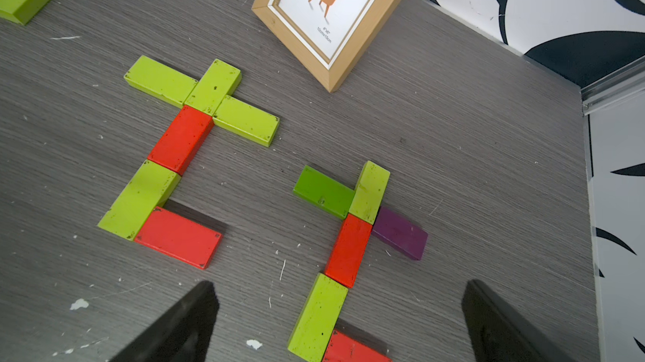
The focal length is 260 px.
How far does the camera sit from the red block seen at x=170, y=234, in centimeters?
roughly 21.6 centimeters
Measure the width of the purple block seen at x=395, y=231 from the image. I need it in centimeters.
roughly 3.0 centimeters
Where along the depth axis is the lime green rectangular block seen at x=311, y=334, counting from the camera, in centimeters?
roughly 21.7 centimeters
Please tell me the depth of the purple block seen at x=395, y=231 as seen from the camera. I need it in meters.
roughly 0.267 meters
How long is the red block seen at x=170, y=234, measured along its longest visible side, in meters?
roughly 0.061 meters
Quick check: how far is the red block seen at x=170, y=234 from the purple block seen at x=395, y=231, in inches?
roughly 8.1 inches
